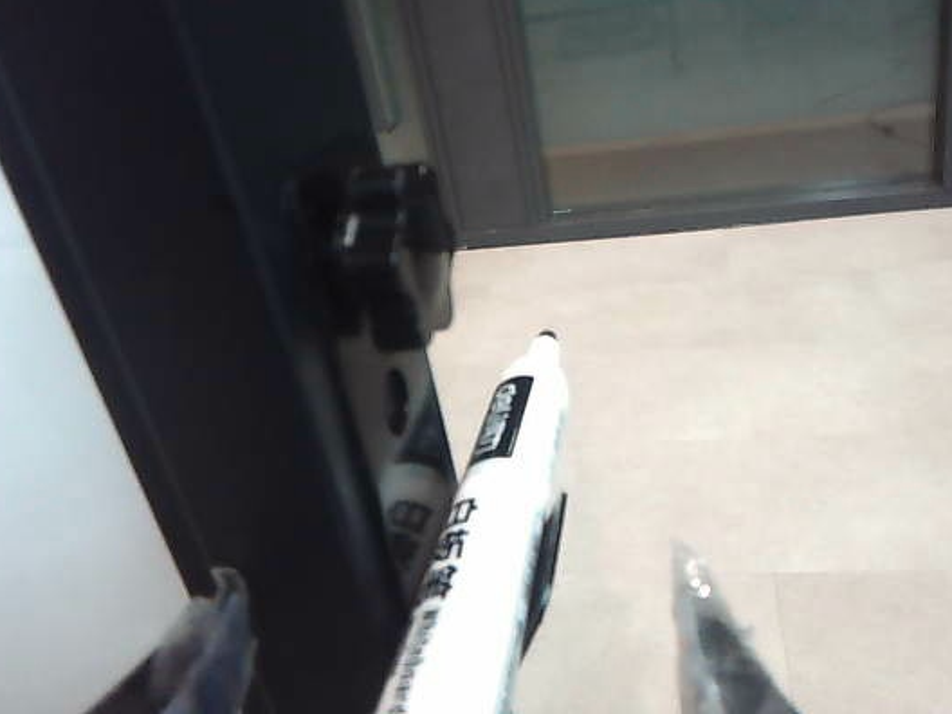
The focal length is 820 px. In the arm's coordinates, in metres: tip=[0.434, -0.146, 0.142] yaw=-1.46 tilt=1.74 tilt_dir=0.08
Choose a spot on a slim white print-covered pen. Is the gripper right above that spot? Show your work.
Slim white print-covered pen: pixel (485, 572)
Where the gripper would land: (468, 641)
Gap right in the picture ≈ 0.001 m
Gap up in the picture ≈ 0.012 m
Picture right, in the arm's axes = (cos(yaw), sin(yaw)) = (cos(-1.46), sin(-1.46)) = (0.111, -0.994)
Picture up, in the arm's axes = (-sin(yaw), cos(yaw)) = (0.994, 0.111)
Move = gap right × picture right + gap up × picture up = 0.001 × (0.111, -0.994) + 0.012 × (0.994, 0.111) = (0.012, 0.000) m
Target = tip + move = (0.434, -0.146) + (0.012, 0.000) = (0.446, -0.146) m
Length of the move = √(0.012² + 0.000²) = 0.012 m
Lined up (within 0.02 m)? 0.012 < 0.02, so yes
